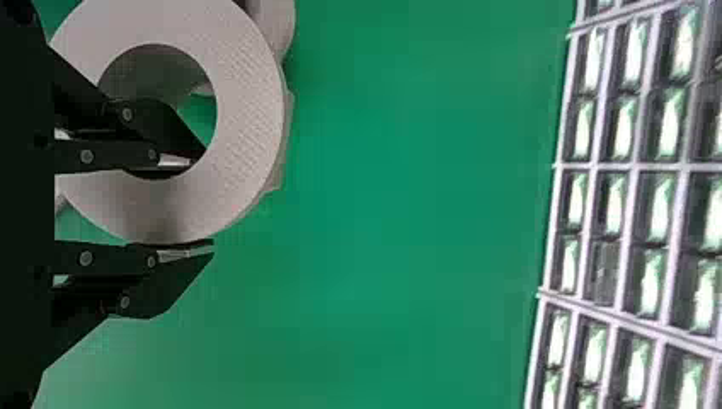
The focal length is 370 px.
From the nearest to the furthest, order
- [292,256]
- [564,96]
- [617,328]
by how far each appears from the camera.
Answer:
[292,256], [617,328], [564,96]

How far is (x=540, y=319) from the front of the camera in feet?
1.54

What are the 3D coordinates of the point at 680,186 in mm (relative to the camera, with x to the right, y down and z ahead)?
(308, -21, 352)

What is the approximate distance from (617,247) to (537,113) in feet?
0.58

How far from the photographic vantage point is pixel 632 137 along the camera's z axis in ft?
1.27

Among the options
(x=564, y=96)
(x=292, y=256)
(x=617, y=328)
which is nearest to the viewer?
(x=292, y=256)

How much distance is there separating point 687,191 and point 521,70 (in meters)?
0.21

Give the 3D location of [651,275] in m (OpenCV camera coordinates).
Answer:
(0.294, 0.069, 0.370)

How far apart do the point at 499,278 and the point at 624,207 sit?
15.4 cm

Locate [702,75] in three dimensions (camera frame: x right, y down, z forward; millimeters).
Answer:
(316, -123, 338)

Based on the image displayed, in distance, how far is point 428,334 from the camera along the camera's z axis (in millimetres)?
412

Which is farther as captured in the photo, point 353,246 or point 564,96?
point 564,96

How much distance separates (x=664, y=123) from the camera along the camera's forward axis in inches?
14.25

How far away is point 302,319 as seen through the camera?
349 mm

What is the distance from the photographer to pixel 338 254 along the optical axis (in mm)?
356

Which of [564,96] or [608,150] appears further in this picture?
[564,96]

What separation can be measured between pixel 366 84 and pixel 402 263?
0.599 feet

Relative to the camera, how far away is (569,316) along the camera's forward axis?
43.8 cm

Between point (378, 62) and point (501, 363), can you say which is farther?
point (501, 363)

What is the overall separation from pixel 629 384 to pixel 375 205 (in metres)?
0.33

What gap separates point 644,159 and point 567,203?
93 mm

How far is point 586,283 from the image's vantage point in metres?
0.42

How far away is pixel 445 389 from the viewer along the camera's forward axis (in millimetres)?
433
